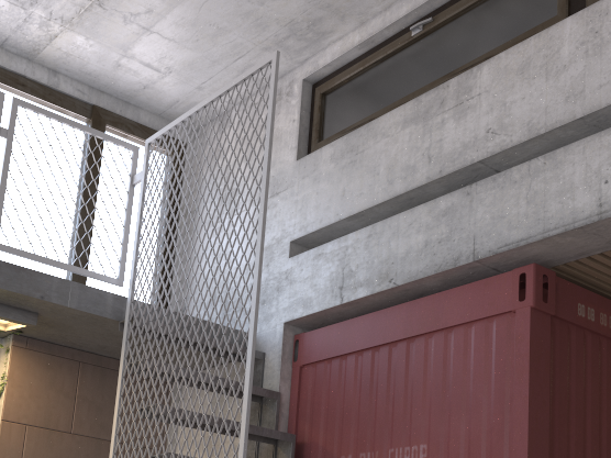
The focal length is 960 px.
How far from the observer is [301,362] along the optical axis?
607cm

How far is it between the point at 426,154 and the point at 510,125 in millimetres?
595

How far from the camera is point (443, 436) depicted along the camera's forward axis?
4.95m

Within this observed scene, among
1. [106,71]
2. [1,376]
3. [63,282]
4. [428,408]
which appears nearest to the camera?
[428,408]

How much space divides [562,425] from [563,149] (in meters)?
1.34

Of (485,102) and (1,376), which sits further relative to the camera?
(1,376)

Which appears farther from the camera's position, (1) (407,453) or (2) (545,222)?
(1) (407,453)

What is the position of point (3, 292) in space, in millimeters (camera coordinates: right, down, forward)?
(-1715, 361, 5489)

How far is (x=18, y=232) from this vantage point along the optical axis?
6708 mm

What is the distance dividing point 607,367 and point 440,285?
1.00 metres

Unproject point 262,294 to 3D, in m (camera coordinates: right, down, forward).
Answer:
(-0.29, 0.44, 6.48)

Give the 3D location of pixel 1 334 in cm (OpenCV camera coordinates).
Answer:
(-200, 69, 629)

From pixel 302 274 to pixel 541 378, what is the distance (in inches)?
77.4

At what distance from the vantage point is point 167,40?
22.3ft

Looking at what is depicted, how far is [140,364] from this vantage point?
17.9ft

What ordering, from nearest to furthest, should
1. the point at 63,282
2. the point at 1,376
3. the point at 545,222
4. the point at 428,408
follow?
the point at 545,222 < the point at 428,408 < the point at 63,282 < the point at 1,376

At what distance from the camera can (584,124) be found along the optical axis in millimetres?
4829

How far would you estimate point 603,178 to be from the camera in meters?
4.53

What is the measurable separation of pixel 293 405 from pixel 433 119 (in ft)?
6.28

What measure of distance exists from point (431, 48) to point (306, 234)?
134cm

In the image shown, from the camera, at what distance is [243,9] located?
6.43 m

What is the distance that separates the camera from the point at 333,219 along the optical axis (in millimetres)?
6099

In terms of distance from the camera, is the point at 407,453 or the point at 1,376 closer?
the point at 407,453
